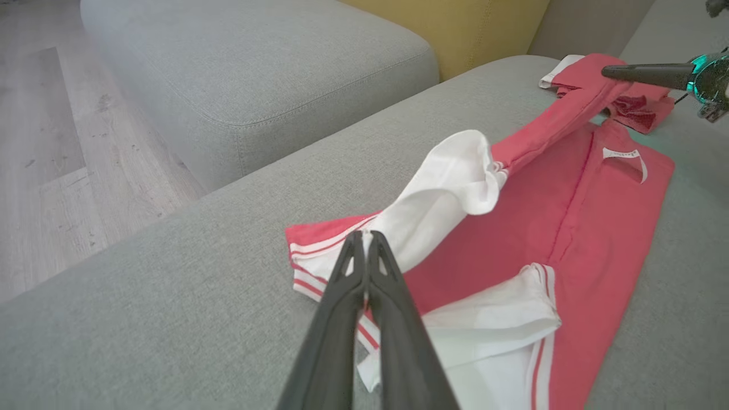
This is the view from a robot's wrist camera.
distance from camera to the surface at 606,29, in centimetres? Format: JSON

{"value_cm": 64.6}

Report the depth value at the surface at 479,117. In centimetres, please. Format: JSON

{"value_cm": 36.1}

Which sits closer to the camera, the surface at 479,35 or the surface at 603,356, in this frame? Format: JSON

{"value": "surface at 603,356"}

